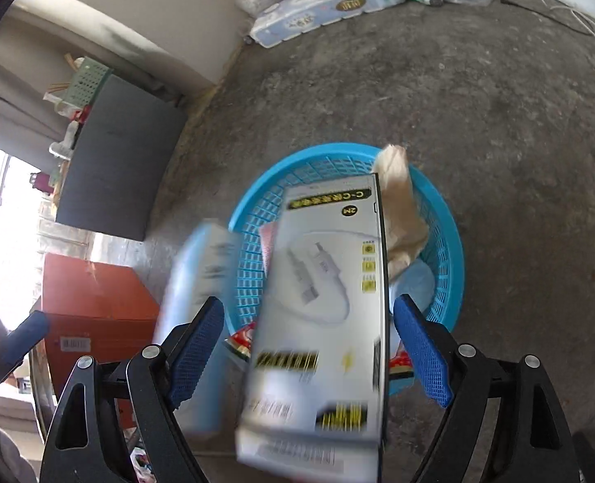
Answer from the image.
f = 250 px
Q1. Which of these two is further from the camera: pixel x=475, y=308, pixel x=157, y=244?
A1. pixel x=157, y=244

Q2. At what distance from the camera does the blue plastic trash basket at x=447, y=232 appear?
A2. roughly 16.6 centimetres

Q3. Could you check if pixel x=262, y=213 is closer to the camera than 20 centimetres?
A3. no

